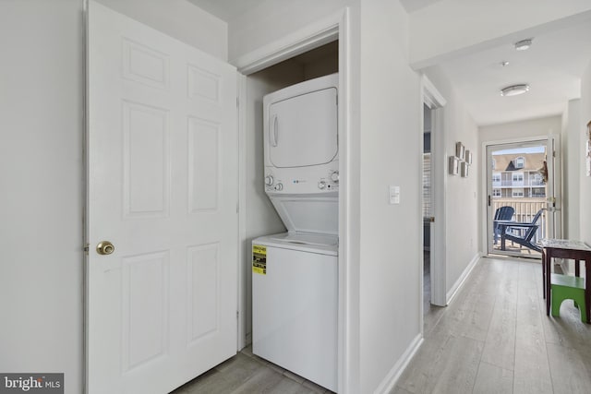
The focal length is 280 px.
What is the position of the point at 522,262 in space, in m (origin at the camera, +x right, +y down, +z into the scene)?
(3.71, 1.07, 4.66)

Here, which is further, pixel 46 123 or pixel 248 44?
pixel 248 44

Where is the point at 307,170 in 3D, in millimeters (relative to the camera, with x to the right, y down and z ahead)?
(78, -168, 1790)

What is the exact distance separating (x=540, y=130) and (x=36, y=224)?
6253 mm

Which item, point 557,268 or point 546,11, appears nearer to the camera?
point 546,11

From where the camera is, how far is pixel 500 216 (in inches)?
203

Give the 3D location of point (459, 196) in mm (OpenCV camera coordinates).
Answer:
(2038, -11, 3541)

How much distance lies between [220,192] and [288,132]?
60 cm

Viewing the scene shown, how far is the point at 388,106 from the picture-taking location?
1.72 m

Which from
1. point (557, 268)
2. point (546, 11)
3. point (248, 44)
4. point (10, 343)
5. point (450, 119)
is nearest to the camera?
point (10, 343)

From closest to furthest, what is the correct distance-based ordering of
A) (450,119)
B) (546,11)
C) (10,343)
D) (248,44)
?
(10,343)
(546,11)
(248,44)
(450,119)

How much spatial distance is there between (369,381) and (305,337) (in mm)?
416

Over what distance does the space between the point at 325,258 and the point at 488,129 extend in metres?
5.05

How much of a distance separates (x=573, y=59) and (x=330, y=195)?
110 inches

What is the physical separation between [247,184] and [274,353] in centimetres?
116

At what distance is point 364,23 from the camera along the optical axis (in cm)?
145

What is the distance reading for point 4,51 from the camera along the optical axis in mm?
1166

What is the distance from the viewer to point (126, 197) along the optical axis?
1.40 meters

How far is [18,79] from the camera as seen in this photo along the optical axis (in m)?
1.20

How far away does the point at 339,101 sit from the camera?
4.97 ft

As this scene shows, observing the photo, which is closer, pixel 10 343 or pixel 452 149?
pixel 10 343

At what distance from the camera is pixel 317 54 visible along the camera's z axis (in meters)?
2.49

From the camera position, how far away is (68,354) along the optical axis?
1342mm
